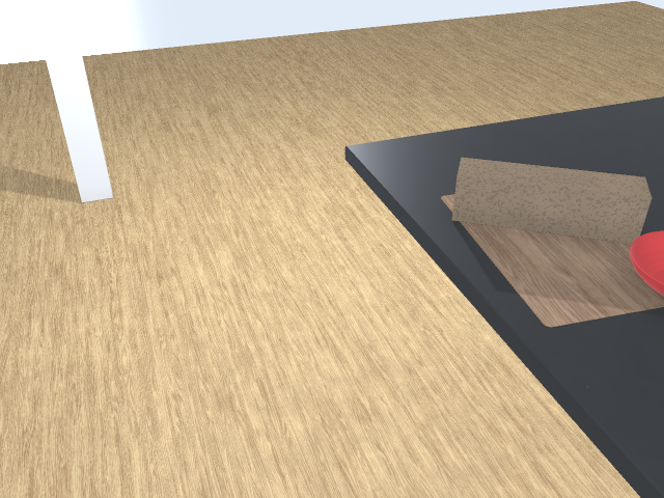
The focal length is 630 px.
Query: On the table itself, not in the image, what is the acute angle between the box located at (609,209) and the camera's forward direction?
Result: 75°
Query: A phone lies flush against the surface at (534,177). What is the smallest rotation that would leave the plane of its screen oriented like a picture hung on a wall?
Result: 89°
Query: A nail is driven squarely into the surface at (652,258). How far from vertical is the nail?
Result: 40°
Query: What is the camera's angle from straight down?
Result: 56°
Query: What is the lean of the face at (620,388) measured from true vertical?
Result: 90°
